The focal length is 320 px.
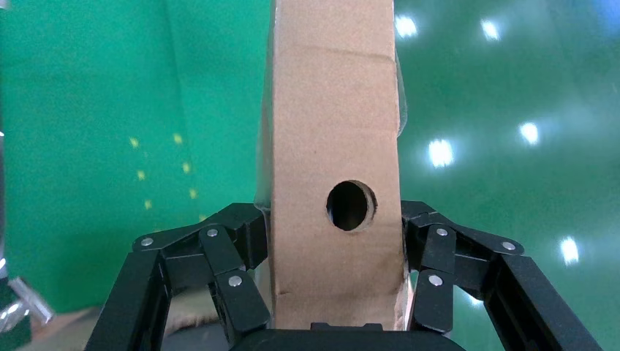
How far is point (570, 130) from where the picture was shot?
87.5 cm

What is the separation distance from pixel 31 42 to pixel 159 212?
1.256 feet

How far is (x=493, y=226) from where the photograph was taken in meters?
0.746

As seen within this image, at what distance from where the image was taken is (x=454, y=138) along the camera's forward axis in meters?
0.770

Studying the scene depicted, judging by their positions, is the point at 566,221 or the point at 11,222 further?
the point at 566,221

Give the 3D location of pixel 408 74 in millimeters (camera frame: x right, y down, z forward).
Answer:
(233, -252, 769)

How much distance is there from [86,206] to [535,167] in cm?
100.0

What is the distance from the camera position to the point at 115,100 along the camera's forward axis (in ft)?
1.922

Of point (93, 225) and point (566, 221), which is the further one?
point (566, 221)

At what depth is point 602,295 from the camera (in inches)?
31.10

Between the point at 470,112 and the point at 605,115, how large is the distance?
47.8 cm

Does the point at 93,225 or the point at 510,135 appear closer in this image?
the point at 93,225

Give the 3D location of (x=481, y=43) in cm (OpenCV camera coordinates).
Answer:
(45.7, -36.6, 85.3)

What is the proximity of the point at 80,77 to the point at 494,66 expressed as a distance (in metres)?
0.959

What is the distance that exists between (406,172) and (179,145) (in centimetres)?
48.1

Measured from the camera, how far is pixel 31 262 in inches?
19.38

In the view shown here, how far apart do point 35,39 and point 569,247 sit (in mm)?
1241

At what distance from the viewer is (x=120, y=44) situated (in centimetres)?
60.8

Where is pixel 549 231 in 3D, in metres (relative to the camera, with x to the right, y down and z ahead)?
(0.590, 0.130, 0.786)

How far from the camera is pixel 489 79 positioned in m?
0.835

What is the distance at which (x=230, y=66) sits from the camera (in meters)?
0.667
